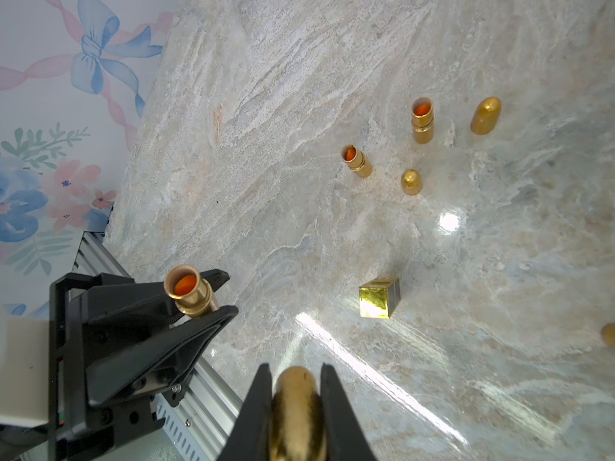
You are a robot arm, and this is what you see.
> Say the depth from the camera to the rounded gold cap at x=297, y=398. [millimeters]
About 75 mm from the camera.
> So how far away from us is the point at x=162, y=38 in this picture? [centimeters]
Looks like 51 cm.
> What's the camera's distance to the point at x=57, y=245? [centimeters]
The camera is 52 cm from the point at x=57, y=245.
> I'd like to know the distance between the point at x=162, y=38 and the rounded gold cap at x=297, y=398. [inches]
That's roughly 26 in.
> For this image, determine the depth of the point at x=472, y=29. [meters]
The point at x=472, y=29 sits about 0.26 m away.
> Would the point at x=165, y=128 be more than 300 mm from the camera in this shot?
yes
